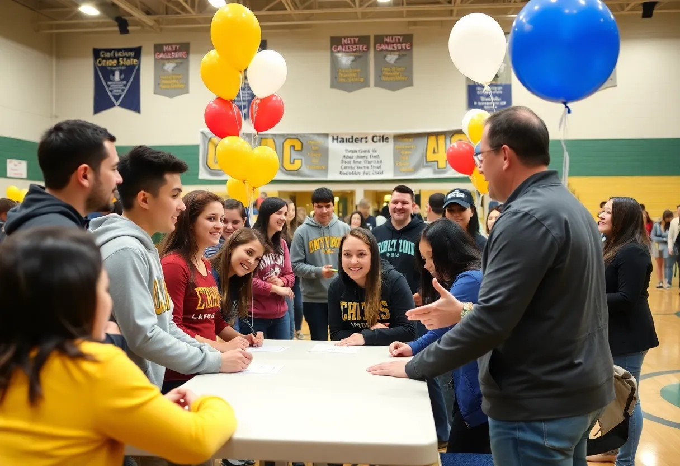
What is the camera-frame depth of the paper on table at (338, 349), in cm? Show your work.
Edges: (312, 347), (357, 350)
Actual size across the line of sight ≈ 19.9 cm
Size in pixels = √((357 - 312)² + (350 - 347)²) = 45 px
Focal length ≈ 490 px
Distance = focal length · actual size / size in pixels = 490 · 19.9 / 45 = 216.7 cm
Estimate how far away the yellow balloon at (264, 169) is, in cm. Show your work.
Edges: (260, 145), (260, 186)
Actual size across the line of sight ≈ 32.8 cm
Size in pixels = 186 - 145 = 41 px
Distance = focal length · actual size / size in pixels = 490 · 32.8 / 41 = 392.0 cm
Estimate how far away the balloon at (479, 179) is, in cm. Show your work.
Edges: (473, 171), (487, 193)
Actual size across the line of sight ≈ 25.4 cm
Size in pixels = √((487 - 473)² + (193 - 171)²) = 26 px
Distance = focal length · actual size / size in pixels = 490 · 25.4 / 26 = 478.7 cm
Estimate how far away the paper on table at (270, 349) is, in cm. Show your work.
Edges: (247, 348), (288, 348)
Actual size across the line of sight ≈ 18.0 cm
Size in pixels = 288 - 247 = 41 px
Distance = focal length · actual size / size in pixels = 490 · 18.0 / 41 = 215.1 cm
